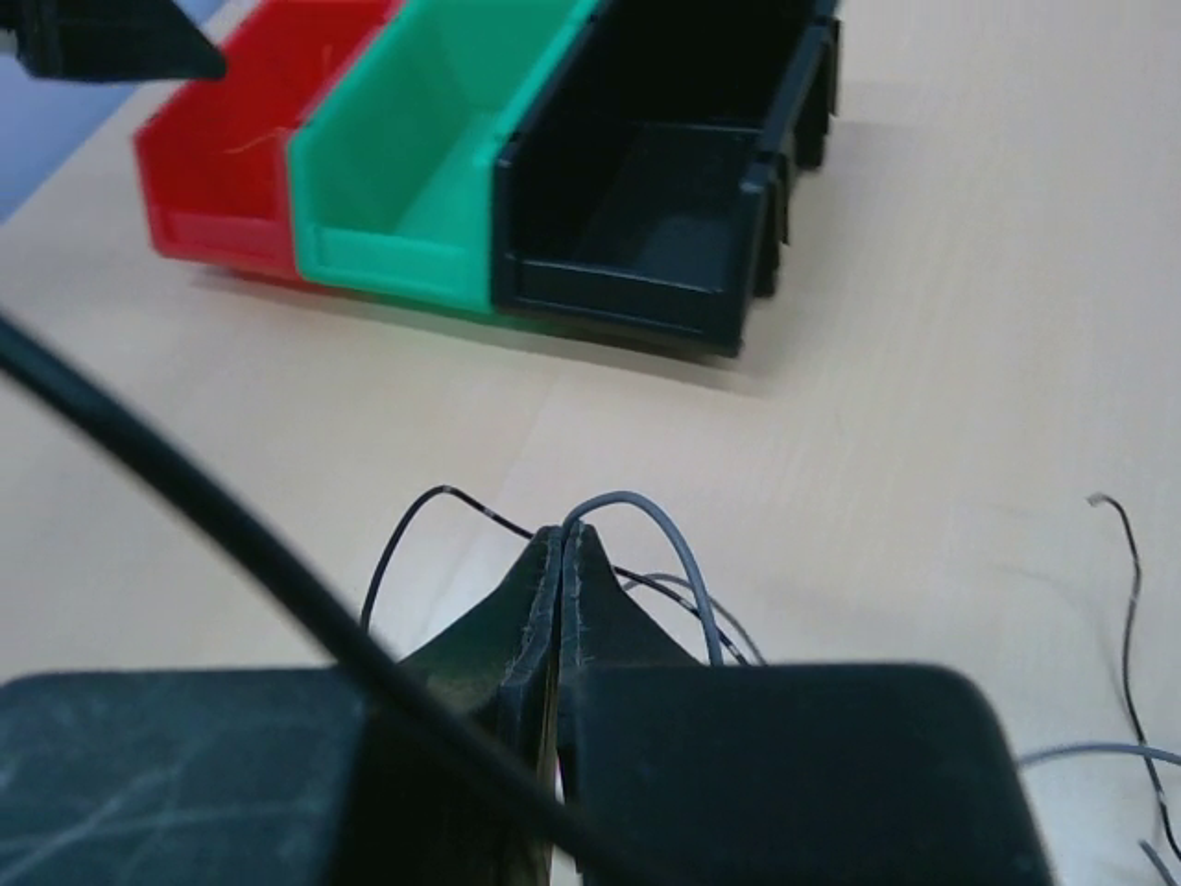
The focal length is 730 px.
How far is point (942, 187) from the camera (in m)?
0.35
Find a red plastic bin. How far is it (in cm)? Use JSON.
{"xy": [211, 155], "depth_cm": 43.5}
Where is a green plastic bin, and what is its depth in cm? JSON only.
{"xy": [392, 165], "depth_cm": 41.2}
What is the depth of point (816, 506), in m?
0.28
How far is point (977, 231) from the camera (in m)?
0.33
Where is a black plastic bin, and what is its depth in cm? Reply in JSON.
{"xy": [646, 170], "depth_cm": 40.1}
